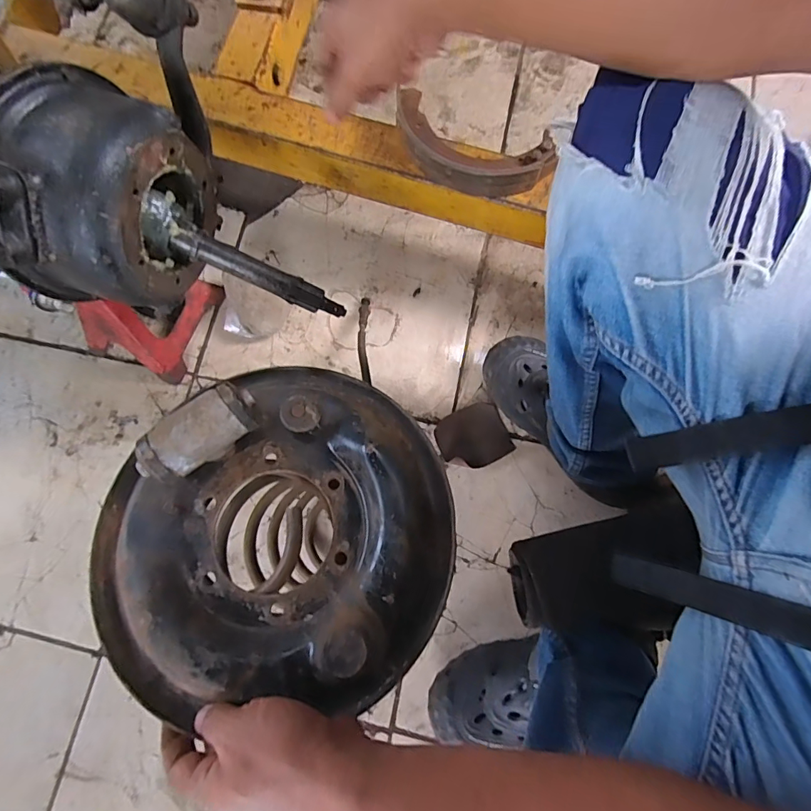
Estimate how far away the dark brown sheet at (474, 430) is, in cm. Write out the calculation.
Edge pixels: (440, 454), (503, 422)
Actual span across the view ≈ 10.4 cm
Span in the image = √((503 − 440)² + (454 − 422)²) = 71 px
Focal length ≈ 450 px
Depth = focal length × actual span ÷ span in the image = 450 × 10.4 ÷ 71 = 65.9 cm
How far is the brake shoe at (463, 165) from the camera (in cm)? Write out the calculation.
Edge pixels: (395, 118), (554, 168)
Actual span across the view ≈ 20.9 cm
Span in the image = √((554 − 395)² + (168 − 118)²) = 167 px
Depth = focal length × actual span ÷ span in the image = 450 × 20.9 ÷ 167 = 56.3 cm
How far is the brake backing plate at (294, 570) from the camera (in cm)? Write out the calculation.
Edge pixels: (91, 549), (456, 549)
Actual span across the view ≈ 27.7 cm
Span in the image = 456 − 91 = 365 px
Depth = focal length × actual span ÷ span in the image = 450 × 27.7 ÷ 365 = 34.2 cm
